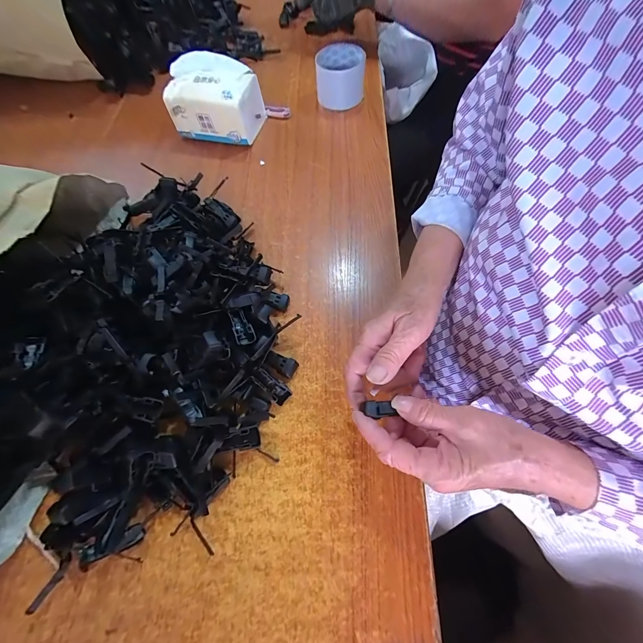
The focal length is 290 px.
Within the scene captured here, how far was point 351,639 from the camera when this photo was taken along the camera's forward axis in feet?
0.79

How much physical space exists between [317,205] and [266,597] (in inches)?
18.06

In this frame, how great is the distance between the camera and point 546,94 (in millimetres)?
184

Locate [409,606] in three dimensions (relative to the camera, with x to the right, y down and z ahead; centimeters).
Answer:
(7.4, 24.1, 24.9)

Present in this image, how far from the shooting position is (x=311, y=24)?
633 millimetres

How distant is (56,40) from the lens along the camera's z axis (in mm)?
505

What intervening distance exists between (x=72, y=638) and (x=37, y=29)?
33.31 inches

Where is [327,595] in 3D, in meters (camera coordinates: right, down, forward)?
(0.005, 0.238, 0.255)

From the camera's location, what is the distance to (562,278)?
0.669 feet

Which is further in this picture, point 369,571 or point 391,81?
point 391,81

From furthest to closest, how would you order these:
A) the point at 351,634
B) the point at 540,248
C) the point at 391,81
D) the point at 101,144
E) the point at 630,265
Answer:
the point at 391,81
the point at 101,144
the point at 351,634
the point at 540,248
the point at 630,265

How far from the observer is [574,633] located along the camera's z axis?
433mm

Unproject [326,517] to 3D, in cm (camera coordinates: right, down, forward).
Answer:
(0.4, 18.6, 27.9)

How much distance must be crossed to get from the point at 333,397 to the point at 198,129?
49.0 centimetres

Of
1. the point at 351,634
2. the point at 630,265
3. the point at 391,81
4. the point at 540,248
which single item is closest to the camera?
the point at 630,265

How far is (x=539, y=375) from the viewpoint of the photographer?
22.5cm

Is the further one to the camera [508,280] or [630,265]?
[508,280]

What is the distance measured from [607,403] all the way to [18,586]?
20.30 inches

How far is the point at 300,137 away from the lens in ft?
1.67

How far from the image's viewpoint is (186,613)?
254mm

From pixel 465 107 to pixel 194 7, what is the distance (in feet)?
2.53

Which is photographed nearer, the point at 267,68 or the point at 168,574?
the point at 168,574

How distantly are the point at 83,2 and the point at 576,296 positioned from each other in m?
0.83
